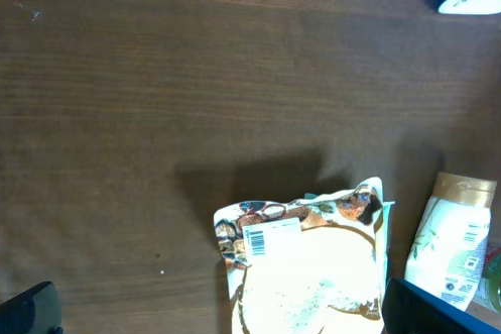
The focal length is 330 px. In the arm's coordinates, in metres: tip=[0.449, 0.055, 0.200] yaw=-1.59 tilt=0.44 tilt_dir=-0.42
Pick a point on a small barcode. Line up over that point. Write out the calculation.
Small barcode: at (257, 241)
Spot straight below the gripper: (181, 206)
Offset right in the picture ≈ 0.064 m
Offset up in the picture ≈ -0.027 m
Picture right, in the arm's axes = (cos(yaw), sin(yaw)) = (cos(-1.59), sin(-1.59)) = (-0.019, -1.000)
Picture up, in the arm's axes = (-sin(yaw), cos(yaw)) = (1.000, -0.019)
Move = offset right · picture right + offset up · picture up = 0.064 · (-0.019, -1.000) + (-0.027) · (1.000, -0.019) = (-0.028, -0.063) m
Goal = tip + move = (0.449, 0.055) + (-0.028, -0.063) = (0.421, -0.008) m
Length of the move = √((-0.028)² + (-0.063)²) = 0.069 m
Lined up to begin with (within 0.02 m)? 0.069 ≥ 0.02, so no
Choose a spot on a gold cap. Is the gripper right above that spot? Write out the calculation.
Gold cap: at (468, 191)
Spot straight below the gripper: (181, 206)
Offset right in the picture ≈ 0.264 m
Offset up in the picture ≈ 0.017 m
Picture right, in the arm's axes = (cos(yaw), sin(yaw)) = (cos(-1.59), sin(-1.59)) = (-0.019, -1.000)
Picture up, in the arm's axes = (-sin(yaw), cos(yaw)) = (1.000, -0.019)
Move = offset right · picture right + offset up · picture up = 0.264 · (-0.019, -1.000) + 0.017 · (1.000, -0.019) = (0.012, -0.264) m
Goal = tip + move = (0.449, 0.055) + (0.012, -0.264) = (0.461, -0.209) m
Length of the move = √(0.012² + (-0.264)²) = 0.264 m
Lined up (within 0.02 m)? 0.264 ≥ 0.02, so no
